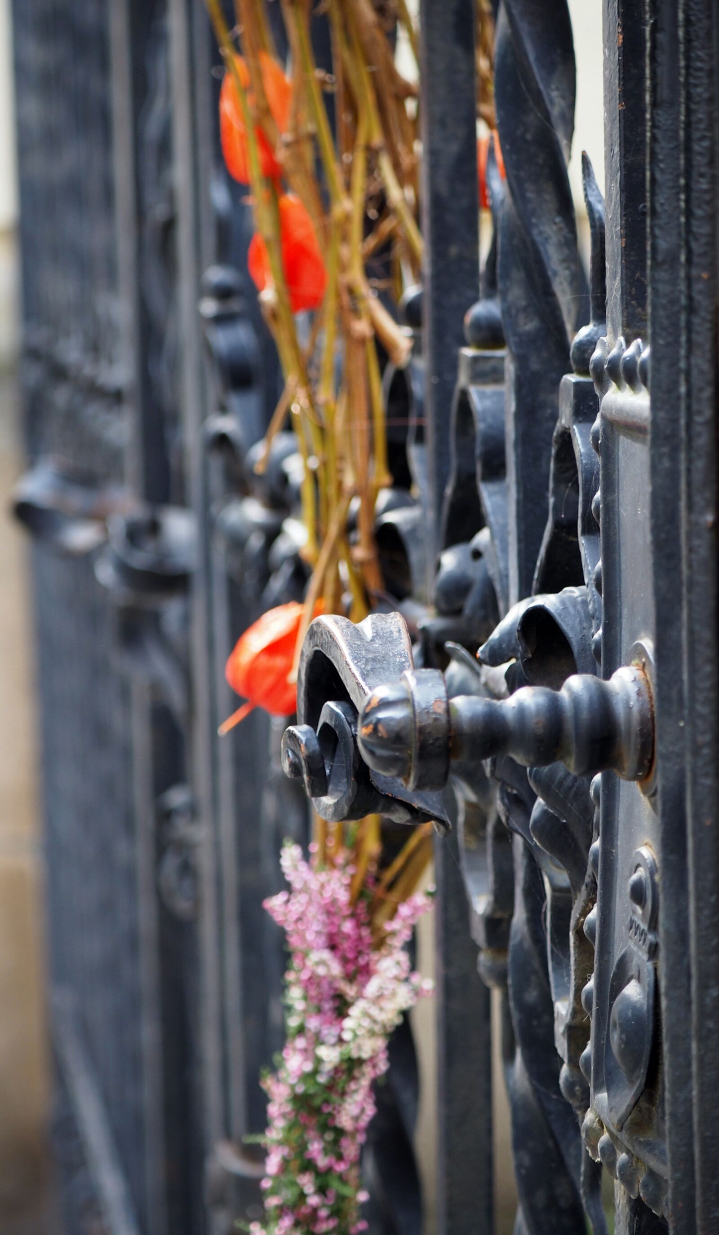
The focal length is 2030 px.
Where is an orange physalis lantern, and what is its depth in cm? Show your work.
Pixel: (237, 121)
Endpoints: (242, 183), (263, 52)
Apparent span = sqrt((263 - 242)^2 + (183 - 52)^2) = 133 px
Actual span ≈ 5.0 cm
Distance = focal length * actual span / apparent span = 2030 * 5.0 / 133 = 76.3 cm
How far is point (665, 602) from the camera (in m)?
0.506
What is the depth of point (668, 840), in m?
0.508
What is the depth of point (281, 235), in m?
0.758
